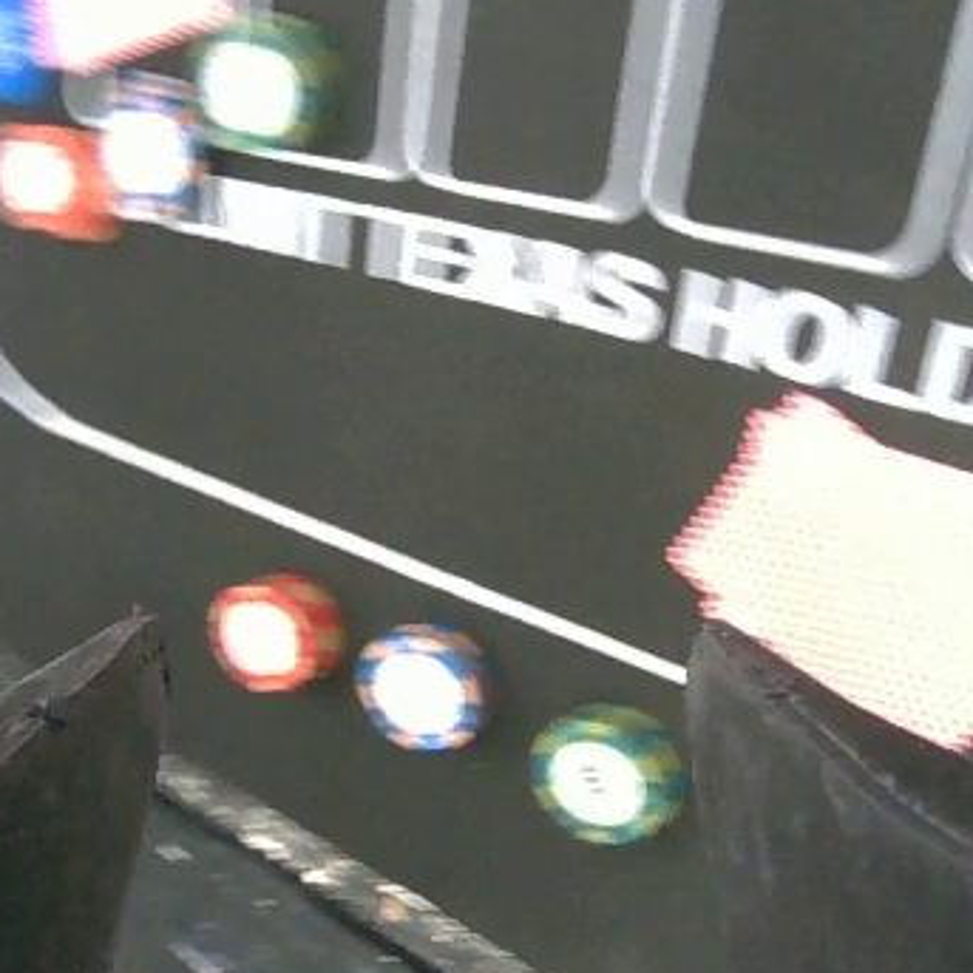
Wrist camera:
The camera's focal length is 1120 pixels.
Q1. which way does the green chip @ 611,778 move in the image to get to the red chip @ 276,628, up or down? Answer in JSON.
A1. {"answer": "up"}

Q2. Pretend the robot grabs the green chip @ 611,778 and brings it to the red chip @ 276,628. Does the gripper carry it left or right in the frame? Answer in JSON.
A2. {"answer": "left"}

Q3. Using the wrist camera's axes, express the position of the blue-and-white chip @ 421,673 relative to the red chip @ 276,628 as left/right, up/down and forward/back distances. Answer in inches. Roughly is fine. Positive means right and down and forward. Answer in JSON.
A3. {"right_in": 2, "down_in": 0, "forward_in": -1}

